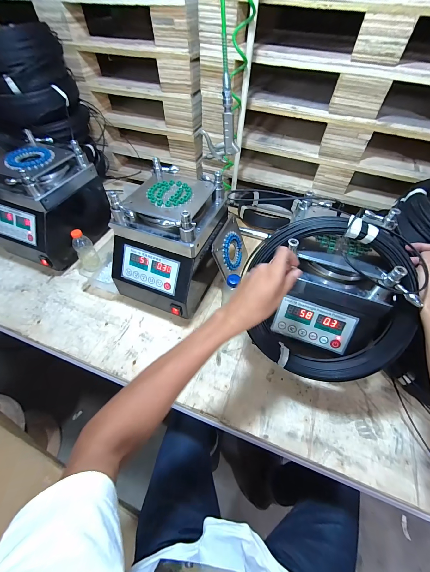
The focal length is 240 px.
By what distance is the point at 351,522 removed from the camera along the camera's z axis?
54.0cm

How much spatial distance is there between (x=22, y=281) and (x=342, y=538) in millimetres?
1060

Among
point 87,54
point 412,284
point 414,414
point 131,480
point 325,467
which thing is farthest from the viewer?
point 87,54

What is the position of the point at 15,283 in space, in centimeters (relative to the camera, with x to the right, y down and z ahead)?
(-61.9, -1.0, 76.8)

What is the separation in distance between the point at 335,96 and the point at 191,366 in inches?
34.32

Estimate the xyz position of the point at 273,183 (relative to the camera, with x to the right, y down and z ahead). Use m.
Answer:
(0.235, -0.412, 0.953)

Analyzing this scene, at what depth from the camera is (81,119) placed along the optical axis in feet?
3.188

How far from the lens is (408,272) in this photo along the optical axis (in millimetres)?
383

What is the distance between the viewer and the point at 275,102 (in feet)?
2.539

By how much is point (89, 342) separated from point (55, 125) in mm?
802

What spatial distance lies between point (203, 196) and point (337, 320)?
40.5cm

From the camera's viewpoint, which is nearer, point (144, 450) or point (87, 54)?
point (144, 450)

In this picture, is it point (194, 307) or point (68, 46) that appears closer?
point (194, 307)

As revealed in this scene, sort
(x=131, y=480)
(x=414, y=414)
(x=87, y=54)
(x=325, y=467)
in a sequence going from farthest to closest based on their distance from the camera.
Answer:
(x=87, y=54)
(x=131, y=480)
(x=414, y=414)
(x=325, y=467)

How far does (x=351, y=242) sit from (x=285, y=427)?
1.333 ft

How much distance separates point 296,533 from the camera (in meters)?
0.486

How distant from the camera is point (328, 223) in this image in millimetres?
415

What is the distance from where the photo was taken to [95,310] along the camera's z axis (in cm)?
70.7

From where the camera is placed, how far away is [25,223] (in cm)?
70.4

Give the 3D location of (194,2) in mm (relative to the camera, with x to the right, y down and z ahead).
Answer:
(-59, -822, 687)

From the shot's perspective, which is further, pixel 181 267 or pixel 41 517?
pixel 181 267

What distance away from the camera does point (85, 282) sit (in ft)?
2.494

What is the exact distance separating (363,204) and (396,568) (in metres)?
1.415
